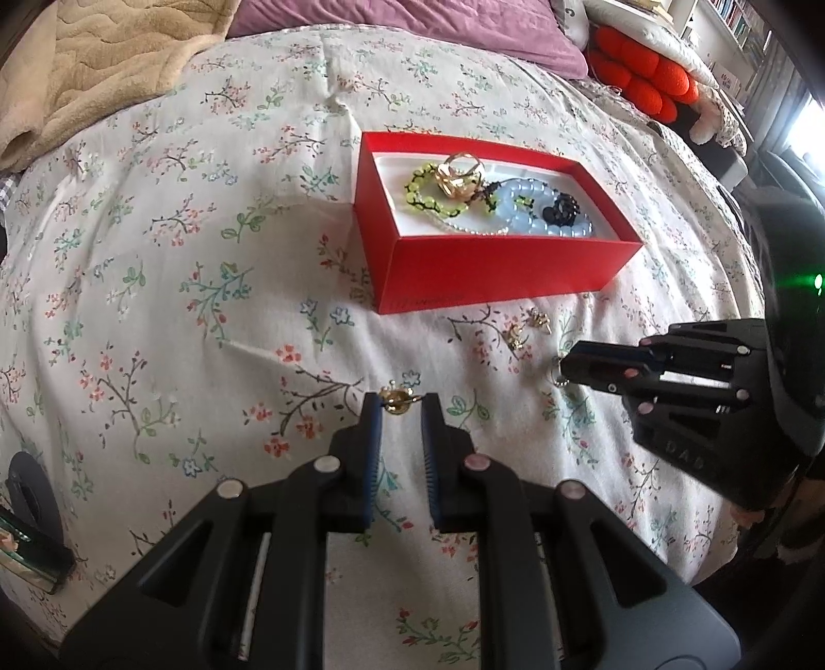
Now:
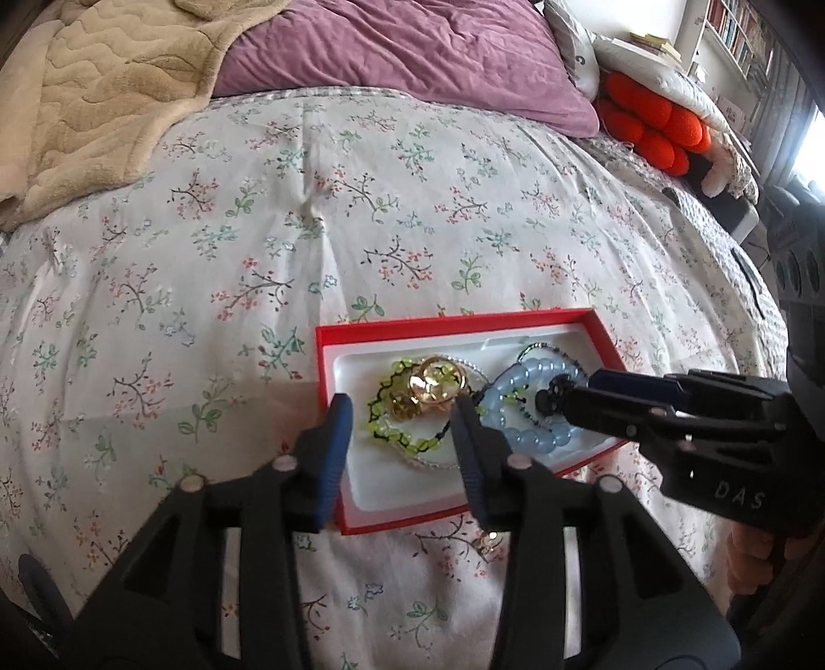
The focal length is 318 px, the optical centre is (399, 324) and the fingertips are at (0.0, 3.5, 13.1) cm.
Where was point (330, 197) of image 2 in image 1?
[352, 92]
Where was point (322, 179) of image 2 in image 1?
[344, 80]
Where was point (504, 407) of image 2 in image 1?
[515, 206]
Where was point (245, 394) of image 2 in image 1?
[289, 203]
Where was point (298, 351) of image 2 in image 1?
[333, 183]
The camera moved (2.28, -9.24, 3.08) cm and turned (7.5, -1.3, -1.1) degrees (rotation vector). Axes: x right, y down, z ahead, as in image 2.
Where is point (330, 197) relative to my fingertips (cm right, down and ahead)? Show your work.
Same point in image 1: (352, 92)
Lens distortion: too large to triangulate
Depth ≈ 26.1 cm
Right of the camera ≈ -6.1 cm
Down from the camera ≈ -11.3 cm
Offset = (right, down, depth) - fingertips = (-6.1, -11.3, 26.1) - (0.0, 3.5, 13.1) = (-6.1, -14.8, 13.0) cm
Is that point where the fingertips would close? no
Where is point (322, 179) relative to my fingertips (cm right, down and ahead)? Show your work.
Same point in image 1: (344, 80)
Lens distortion: too large to triangulate
Depth ≈ 26.6 cm
Right of the camera ≈ -7.1 cm
Down from the camera ≈ -13.5 cm
Offset = (right, down, depth) - fingertips = (-7.1, -13.5, 26.6) - (0.0, 3.5, 13.1) = (-7.1, -17.0, 13.5) cm
Is that point where the fingertips would close? no
